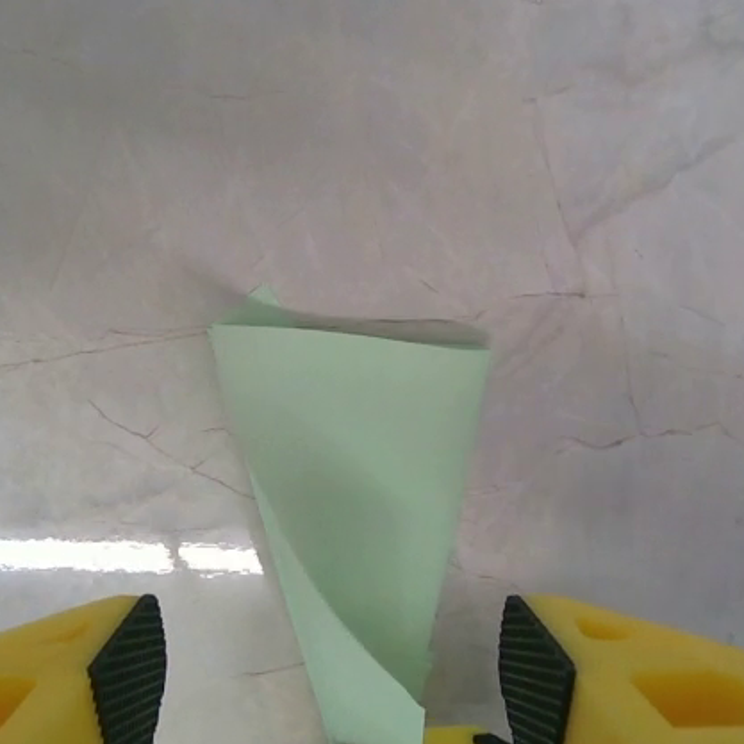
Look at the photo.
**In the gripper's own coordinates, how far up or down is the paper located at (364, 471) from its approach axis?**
Down: 1.5 in.

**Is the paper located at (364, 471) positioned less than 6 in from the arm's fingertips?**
Yes.

